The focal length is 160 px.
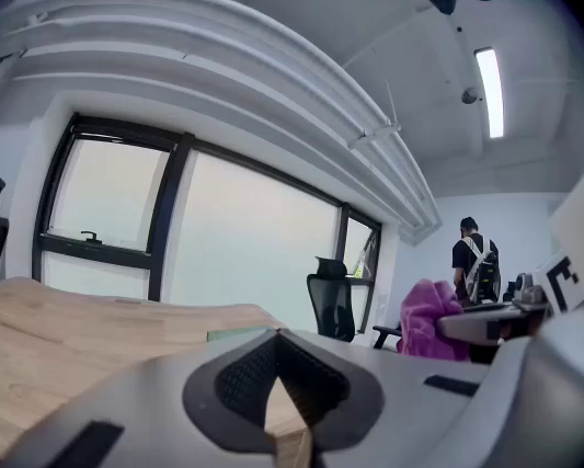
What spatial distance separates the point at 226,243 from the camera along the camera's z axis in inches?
43.59

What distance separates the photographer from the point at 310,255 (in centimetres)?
151.7

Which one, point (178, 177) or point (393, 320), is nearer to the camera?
point (178, 177)

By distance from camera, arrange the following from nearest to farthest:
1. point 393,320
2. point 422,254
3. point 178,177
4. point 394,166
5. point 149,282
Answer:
point 149,282 < point 178,177 < point 394,166 < point 393,320 < point 422,254

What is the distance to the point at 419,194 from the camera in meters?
1.66

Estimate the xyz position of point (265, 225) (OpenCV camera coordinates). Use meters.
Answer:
(-0.205, -0.071, 1.282)

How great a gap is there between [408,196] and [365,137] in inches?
42.84

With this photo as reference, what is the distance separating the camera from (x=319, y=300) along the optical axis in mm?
981

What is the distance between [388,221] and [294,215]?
4.438 ft

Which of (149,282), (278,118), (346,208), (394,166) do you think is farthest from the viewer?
(346,208)

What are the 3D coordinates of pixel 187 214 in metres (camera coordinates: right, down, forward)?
(-0.687, -0.144, 0.972)

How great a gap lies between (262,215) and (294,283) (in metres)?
0.65

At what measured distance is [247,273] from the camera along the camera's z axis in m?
1.18

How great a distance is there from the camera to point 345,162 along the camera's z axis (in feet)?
4.48

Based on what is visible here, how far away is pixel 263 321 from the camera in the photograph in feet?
2.08

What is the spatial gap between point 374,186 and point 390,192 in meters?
0.28

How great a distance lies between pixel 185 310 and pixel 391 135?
5.093ft

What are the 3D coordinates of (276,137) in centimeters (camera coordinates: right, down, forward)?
(-8.7, -62.0, 98.7)

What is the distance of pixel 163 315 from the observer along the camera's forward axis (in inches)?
18.17

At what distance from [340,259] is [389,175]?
0.93 metres

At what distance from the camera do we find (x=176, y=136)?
0.86 m

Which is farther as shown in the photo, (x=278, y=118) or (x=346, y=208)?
(x=346, y=208)

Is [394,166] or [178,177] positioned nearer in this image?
[178,177]
